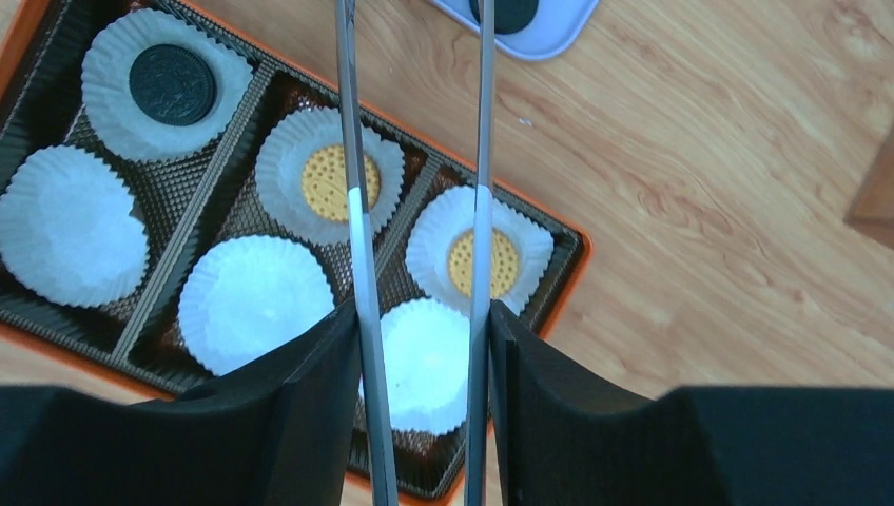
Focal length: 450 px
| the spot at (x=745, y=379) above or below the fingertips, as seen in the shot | below |
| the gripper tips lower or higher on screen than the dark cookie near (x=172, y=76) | lower |
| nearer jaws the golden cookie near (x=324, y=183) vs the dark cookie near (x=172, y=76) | the golden cookie |
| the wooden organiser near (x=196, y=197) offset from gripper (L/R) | left by 12.9 centimetres |
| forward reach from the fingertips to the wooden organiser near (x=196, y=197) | 10.0 centimetres |
